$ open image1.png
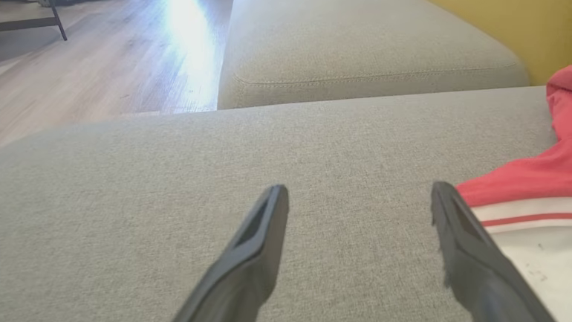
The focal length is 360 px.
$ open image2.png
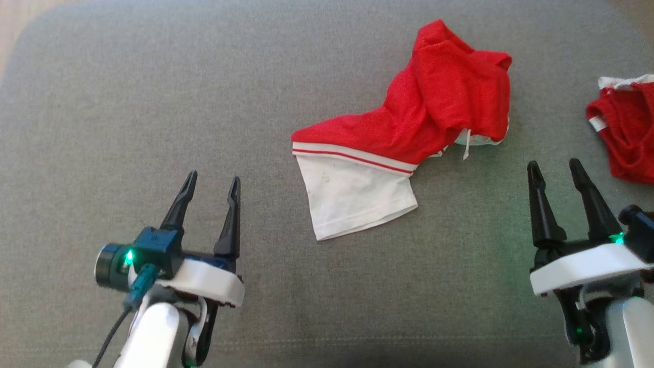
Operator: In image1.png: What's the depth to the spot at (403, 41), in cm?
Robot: 63.9 cm
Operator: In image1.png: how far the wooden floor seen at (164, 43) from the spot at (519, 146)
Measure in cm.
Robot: 193.8 cm
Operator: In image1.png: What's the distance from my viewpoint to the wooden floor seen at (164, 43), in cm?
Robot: 195.7 cm
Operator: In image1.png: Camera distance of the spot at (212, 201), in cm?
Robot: 28.0 cm
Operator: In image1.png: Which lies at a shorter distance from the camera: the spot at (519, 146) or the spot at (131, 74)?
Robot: the spot at (519, 146)
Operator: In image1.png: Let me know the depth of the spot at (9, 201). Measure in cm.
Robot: 32.5 cm
